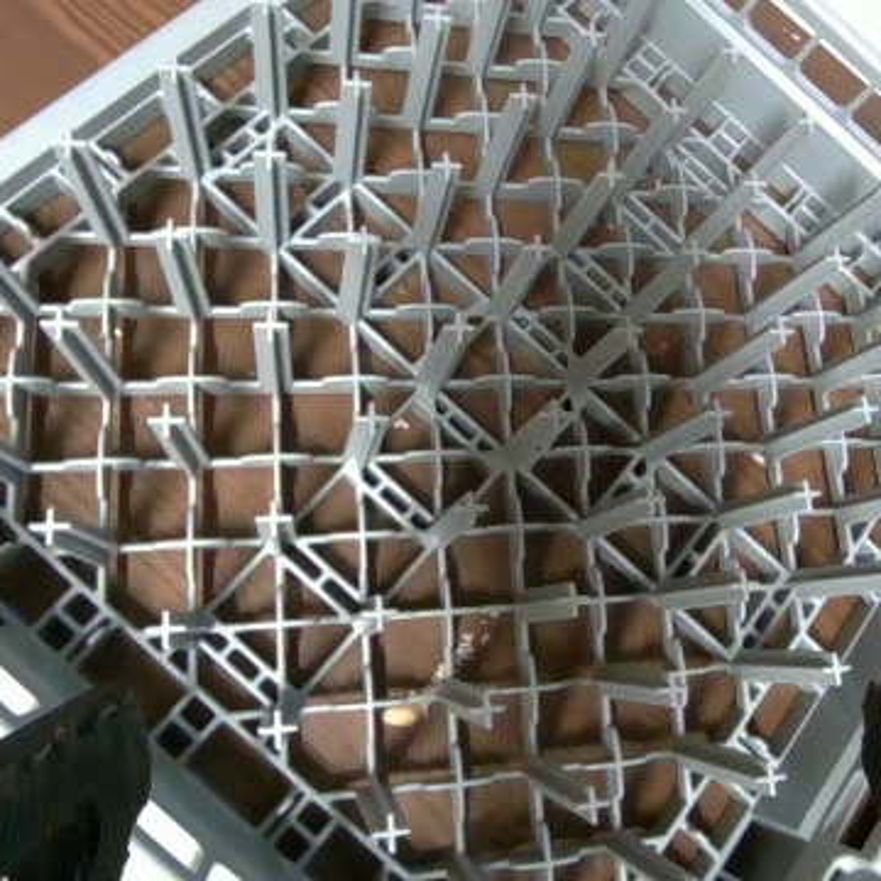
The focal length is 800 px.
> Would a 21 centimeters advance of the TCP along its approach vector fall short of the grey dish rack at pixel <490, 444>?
Yes.
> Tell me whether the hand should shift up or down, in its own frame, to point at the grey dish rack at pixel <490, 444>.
Down.
